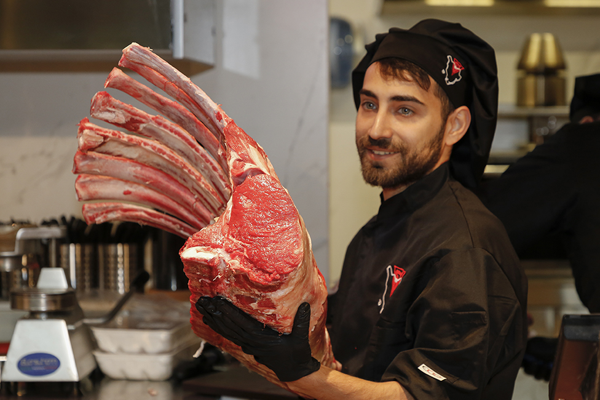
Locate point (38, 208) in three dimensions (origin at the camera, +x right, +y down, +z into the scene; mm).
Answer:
(-1046, 33, 2326)

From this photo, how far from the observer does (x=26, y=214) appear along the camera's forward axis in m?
2.33

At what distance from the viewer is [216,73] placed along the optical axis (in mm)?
2174

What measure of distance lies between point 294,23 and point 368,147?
3.30 ft

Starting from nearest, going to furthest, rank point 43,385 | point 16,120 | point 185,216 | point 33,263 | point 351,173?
1. point 185,216
2. point 43,385
3. point 33,263
4. point 16,120
5. point 351,173

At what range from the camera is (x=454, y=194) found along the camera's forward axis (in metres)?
1.28

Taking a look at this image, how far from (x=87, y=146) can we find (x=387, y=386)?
0.74 meters

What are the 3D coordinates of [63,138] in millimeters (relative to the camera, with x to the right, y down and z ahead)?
(-938, -242, 2301)

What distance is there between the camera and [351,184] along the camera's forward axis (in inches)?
131

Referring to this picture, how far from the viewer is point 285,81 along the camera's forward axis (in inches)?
84.8

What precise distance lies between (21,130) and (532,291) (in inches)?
92.7

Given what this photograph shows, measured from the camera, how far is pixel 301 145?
85.2 inches

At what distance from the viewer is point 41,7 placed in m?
1.77

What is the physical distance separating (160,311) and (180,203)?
0.72m

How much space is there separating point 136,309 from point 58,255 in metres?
0.45

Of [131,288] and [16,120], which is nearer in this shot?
[131,288]

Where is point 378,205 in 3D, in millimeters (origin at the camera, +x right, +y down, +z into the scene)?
(453, 30, 3323)

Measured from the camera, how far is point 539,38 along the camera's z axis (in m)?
2.93

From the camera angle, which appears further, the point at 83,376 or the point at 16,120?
the point at 16,120

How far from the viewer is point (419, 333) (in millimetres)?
1050

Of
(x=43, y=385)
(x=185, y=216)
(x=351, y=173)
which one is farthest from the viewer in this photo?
(x=351, y=173)

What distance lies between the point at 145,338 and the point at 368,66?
952mm

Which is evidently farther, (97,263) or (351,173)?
(351,173)
